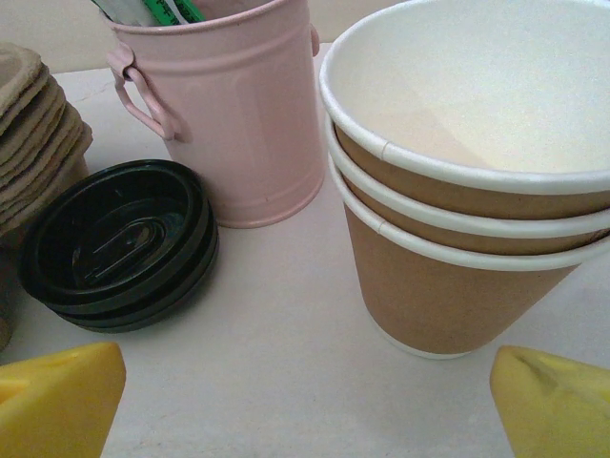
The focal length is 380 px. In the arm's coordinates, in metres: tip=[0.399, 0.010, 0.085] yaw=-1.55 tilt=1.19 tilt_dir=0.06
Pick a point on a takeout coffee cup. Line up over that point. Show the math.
Takeout coffee cup: pixel (441, 300)
Spot straight below the gripper: (325, 433)
Gap right in the image ≈ 0.038 m
Gap up in the image ≈ 0.020 m
Image right, in the arm's axes = (cos(yaw), sin(yaw)) = (cos(-1.55), sin(-1.55)) = (0.021, -1.000)
Image up, in the arm's axes = (-sin(yaw), cos(yaw)) = (1.000, 0.021)
Move = gap right * image right + gap up * image up = 0.038 * (0.021, -1.000) + 0.020 * (1.000, 0.021) = (0.021, -0.038) m
Target = tip + move = (0.399, 0.010) + (0.021, -0.038) = (0.420, -0.028) m
Length of the move = sqrt(0.021^2 + (-0.038)^2) = 0.043 m
Lined up before the move (within 0.02 m)? 0.043 >= 0.02, so no
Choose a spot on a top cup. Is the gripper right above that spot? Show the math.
Top cup: pixel (477, 95)
Spot straight below the gripper: (325, 433)
Gap right in the image ≈ 0.062 m
Gap up in the image ≈ 0.087 m
Image right, in the arm's axes = (cos(yaw), sin(yaw)) = (cos(-1.55), sin(-1.55)) = (0.021, -1.000)
Image up, in the arm's axes = (-sin(yaw), cos(yaw)) = (1.000, 0.021)
Move = gap right * image right + gap up * image up = 0.062 * (0.021, -1.000) + 0.087 * (1.000, 0.021) = (0.088, -0.060) m
Target = tip + move = (0.399, 0.010) + (0.088, -0.060) = (0.487, -0.050) m
Length of the move = sqrt(0.088^2 + (-0.060)^2) = 0.107 m
Lined up (within 0.02 m)? 0.107 >= 0.02, so no
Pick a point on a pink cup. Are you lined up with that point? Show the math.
Pink cup: pixel (225, 85)
Spot straight below the gripper: (325, 433)
Gap right in the image ≈ -0.033 m
Gap up in the image ≈ 0.112 m
Image right, in the arm's axes = (cos(yaw), sin(yaw)) = (cos(-1.55), sin(-1.55)) = (0.021, -1.000)
Image up, in the arm's axes = (-sin(yaw), cos(yaw)) = (1.000, 0.021)
Move = gap right * image right + gap up * image up = -0.033 * (0.021, -1.000) + 0.112 * (1.000, 0.021) = (0.111, 0.035) m
Target = tip + move = (0.399, 0.010) + (0.111, 0.035) = (0.510, 0.045) m
Length of the move = sqrt(0.111^2 + 0.035^2) = 0.116 m
Lined up (within 0.02 m)? 0.116 >= 0.02, so no
